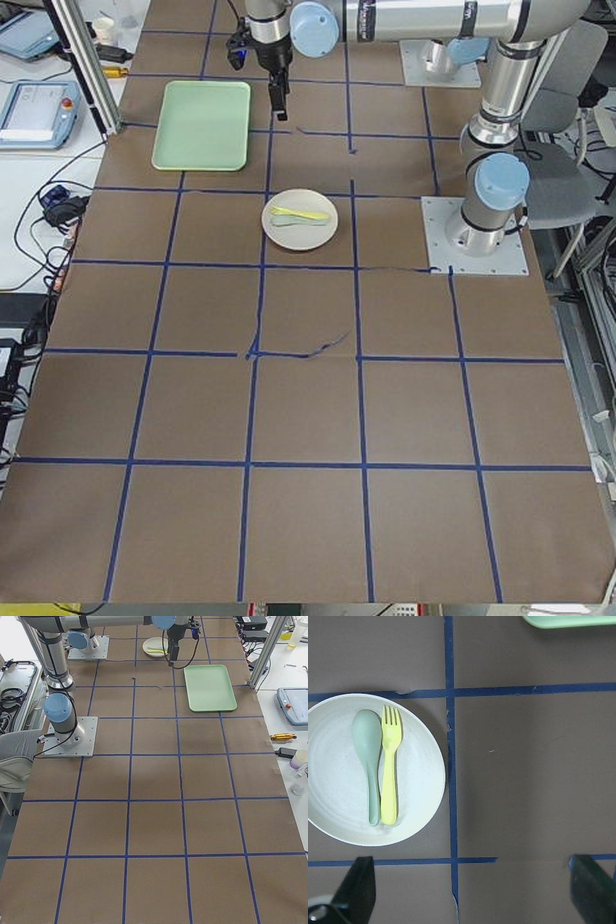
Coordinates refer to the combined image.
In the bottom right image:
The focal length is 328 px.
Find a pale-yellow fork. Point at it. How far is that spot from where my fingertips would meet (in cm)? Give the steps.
Where the fingertips would meet: at (472, 863), depth ≈ 15.9 cm
Pale-yellow fork: at (389, 770), depth ≈ 41.4 cm
Ahead = object depth - fingertip depth = 41.4 - 15.9 = 25.5 cm
Right of the fingertips ≈ -8.5 cm
Down from the fingertips ≈ -5.5 cm
Straight-line distance = √(ahead² + right² + down²) = √(25.5² + (-8.5)² + (-5.5)²) = 27.4 cm
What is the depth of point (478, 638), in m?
0.37
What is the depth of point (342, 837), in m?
0.43
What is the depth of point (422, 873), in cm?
48.4
